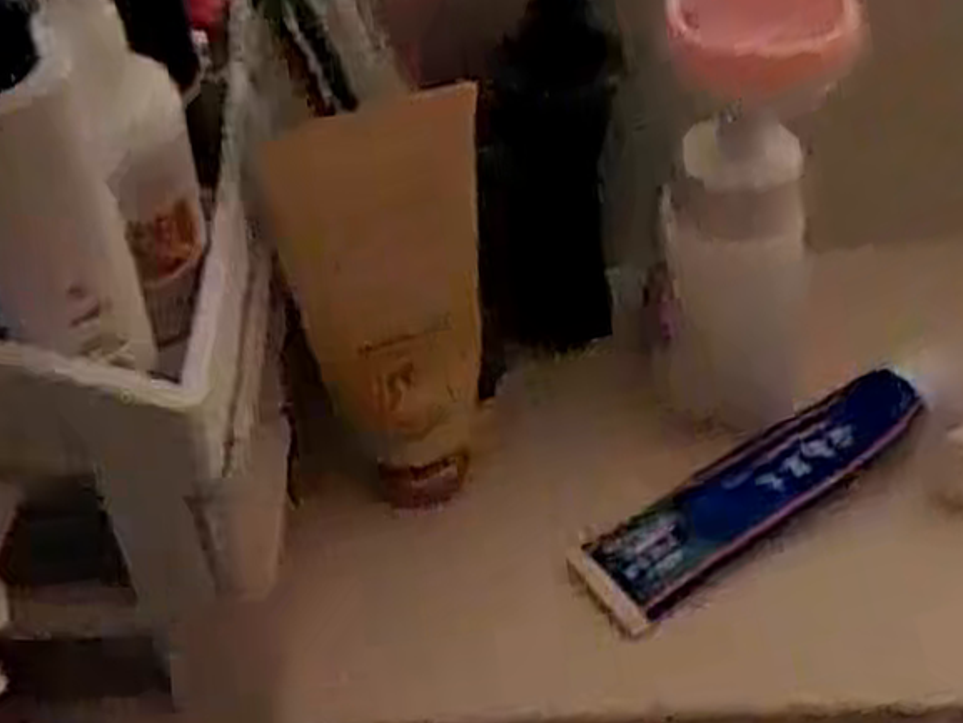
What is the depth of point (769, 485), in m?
0.50
